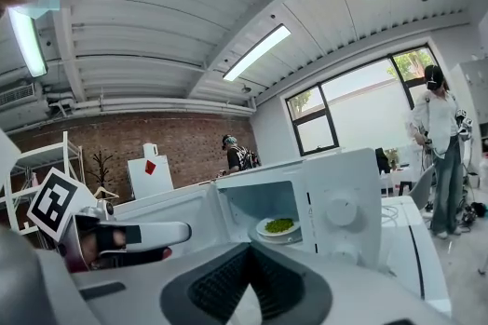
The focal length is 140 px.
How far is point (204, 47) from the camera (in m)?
1.48
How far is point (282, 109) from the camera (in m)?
2.94
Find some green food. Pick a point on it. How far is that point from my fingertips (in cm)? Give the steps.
Where the fingertips would meet: pixel (241, 238), depth ≈ 10.7 cm
Green food: pixel (275, 226), depth ≈ 40.6 cm
Ahead = object depth − fingertip depth = 40.6 − 10.7 = 29.9 cm
Right of the fingertips ≈ 8.4 cm
Down from the fingertips ≈ 11.2 cm
Distance = √(ahead² + right² + down²) = √(29.9² + 8.4² + 11.2²) = 33.0 cm
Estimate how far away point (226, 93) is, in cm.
279.5
